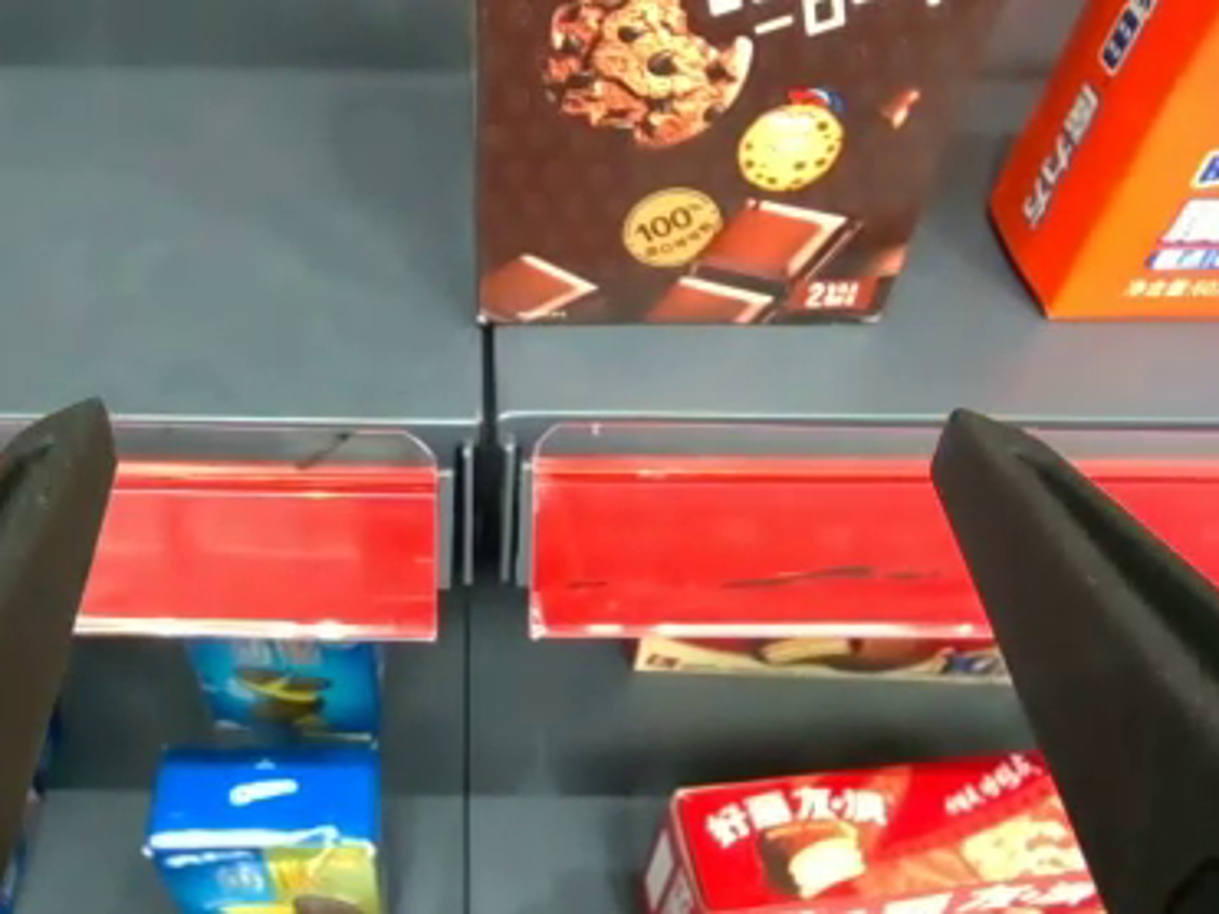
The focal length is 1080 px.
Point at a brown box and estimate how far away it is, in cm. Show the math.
Position in the image: (734, 27)
Opposite edges: (481, 103), (957, 103)
Size in pixels = 957 - 481 = 476 px
True size ≈ 8.7 cm
Distance from the camera = focal length × true size / size in pixels = 1080 × 8.7 / 476 = 19.7 cm
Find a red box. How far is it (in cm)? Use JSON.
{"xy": [823, 872], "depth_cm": 44.2}
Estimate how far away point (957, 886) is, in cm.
44.3
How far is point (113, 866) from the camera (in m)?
0.514
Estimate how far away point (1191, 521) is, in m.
0.217
